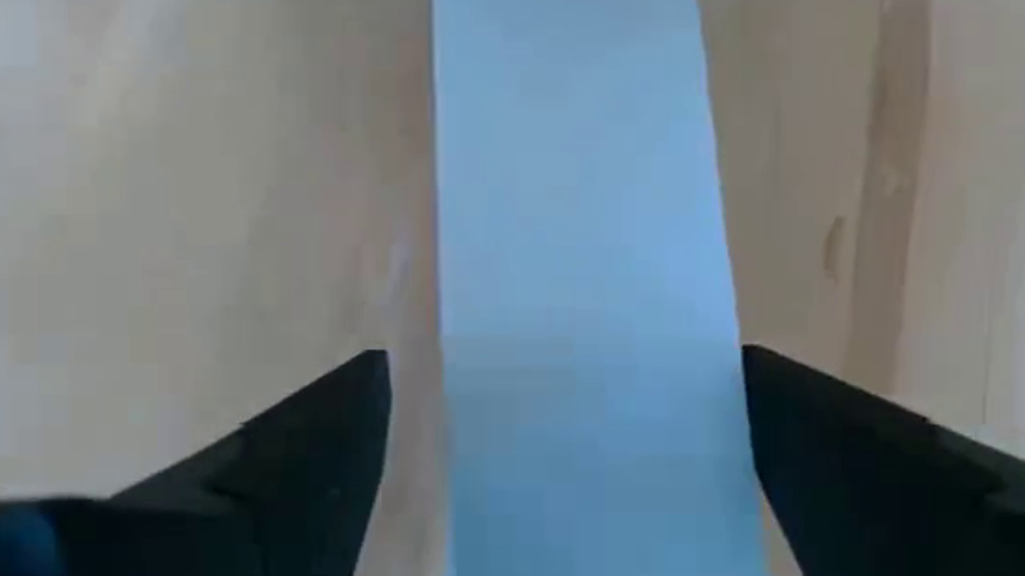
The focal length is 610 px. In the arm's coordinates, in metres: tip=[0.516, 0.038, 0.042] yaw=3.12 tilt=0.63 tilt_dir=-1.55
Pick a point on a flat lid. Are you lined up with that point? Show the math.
Flat lid: pixel (571, 227)
Going straight down, the gripper lands at: (572, 387)
Error right in the image ≈ -0.001 m
Error up in the image ≈ 0.025 m
Image right, in the arm's axes = (cos(yaw), sin(yaw)) = (cos(3.12), sin(3.12)) = (-1.000, 0.022)
Image up, in the arm's axes = (-sin(yaw), cos(yaw)) = (-0.022, -1.000)
Move = error right × image right + error up × image up = -0.001 × (-1.000, 0.022) + 0.025 × (-0.022, -1.000) = (0.000, -0.025) m
New position = tip + move = (0.516, 0.038) + (0.000, -0.025) = (0.516, 0.013) m
Length of the move = √(0.000² + (-0.025)²) = 0.025 m
Lined up (within 0.02 m)? 0.025 ≥ 0.02, so no
